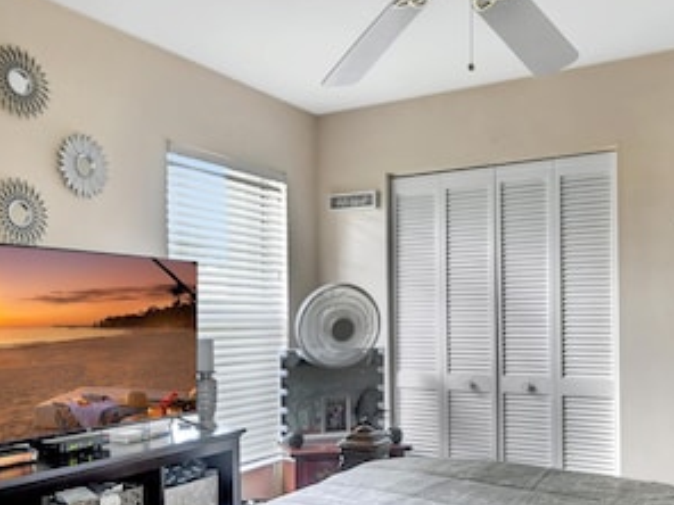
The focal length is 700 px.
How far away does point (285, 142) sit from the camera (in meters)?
4.14

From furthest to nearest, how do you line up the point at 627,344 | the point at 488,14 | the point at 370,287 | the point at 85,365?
the point at 370,287 → the point at 627,344 → the point at 85,365 → the point at 488,14

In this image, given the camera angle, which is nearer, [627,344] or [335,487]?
[335,487]

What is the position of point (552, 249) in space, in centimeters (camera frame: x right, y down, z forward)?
(112, -1, 362)

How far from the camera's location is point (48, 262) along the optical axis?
8.23 feet

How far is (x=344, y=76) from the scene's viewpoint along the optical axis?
7.89 ft

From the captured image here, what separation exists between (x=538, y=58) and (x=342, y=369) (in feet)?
6.59

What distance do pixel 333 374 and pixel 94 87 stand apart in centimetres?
179

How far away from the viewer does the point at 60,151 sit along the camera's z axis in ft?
9.22

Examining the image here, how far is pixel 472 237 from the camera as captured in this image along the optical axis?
3.88m

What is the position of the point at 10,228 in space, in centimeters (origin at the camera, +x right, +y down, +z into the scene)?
(-120, -8, 262)

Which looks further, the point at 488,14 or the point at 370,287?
the point at 370,287

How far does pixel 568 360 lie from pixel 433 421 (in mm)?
860

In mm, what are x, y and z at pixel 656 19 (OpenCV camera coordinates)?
(1344, -976, 2927)

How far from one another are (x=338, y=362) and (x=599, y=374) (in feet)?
4.31

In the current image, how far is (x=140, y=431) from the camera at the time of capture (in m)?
2.91

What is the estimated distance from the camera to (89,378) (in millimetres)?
2607

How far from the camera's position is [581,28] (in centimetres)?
303

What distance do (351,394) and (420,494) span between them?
1735mm

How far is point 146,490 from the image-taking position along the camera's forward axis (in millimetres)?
2684

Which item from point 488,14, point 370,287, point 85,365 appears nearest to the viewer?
point 488,14

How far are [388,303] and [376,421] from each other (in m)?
0.74

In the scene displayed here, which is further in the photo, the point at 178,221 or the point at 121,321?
the point at 178,221
